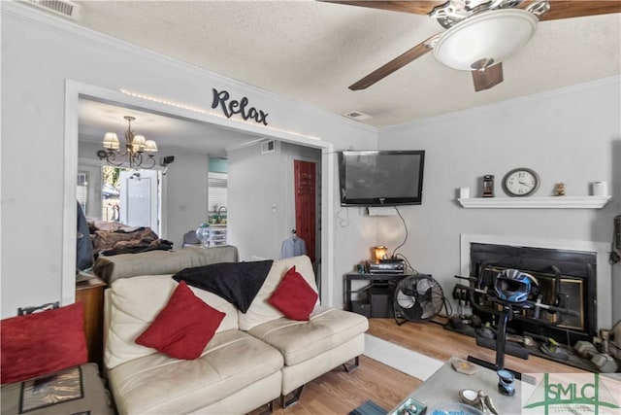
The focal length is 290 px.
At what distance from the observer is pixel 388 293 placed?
12.2ft

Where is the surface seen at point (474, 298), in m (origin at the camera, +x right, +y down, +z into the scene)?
(1.87, 1.04, 3.35)

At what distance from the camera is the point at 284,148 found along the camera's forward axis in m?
4.41

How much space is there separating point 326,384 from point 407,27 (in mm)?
2589

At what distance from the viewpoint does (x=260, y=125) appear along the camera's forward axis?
2840 millimetres

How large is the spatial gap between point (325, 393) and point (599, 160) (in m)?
3.15

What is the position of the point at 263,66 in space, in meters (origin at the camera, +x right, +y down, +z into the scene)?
(-0.39, -1.15, 2.41)

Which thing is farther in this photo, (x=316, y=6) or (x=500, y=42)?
(x=316, y=6)

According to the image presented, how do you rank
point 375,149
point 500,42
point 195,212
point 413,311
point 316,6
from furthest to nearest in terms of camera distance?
point 195,212 → point 375,149 → point 413,311 → point 316,6 → point 500,42

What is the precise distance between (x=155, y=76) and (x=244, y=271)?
5.41 ft

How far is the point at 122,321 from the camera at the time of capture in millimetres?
1816

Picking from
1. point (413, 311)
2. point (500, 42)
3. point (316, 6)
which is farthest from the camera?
point (413, 311)

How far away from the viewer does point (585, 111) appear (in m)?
2.76

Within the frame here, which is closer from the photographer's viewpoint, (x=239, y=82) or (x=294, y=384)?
(x=294, y=384)

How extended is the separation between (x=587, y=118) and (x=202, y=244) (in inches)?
229

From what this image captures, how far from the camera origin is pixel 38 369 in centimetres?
150

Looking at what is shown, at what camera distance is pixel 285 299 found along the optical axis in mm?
2457

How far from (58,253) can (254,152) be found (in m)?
3.46

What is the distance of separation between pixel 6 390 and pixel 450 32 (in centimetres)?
255

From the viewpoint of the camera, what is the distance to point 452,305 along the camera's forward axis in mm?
3625

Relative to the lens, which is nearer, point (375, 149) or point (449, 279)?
point (449, 279)

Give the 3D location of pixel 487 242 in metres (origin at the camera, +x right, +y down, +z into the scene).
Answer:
(2.02, 0.40, 3.35)

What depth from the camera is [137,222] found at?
20.0ft
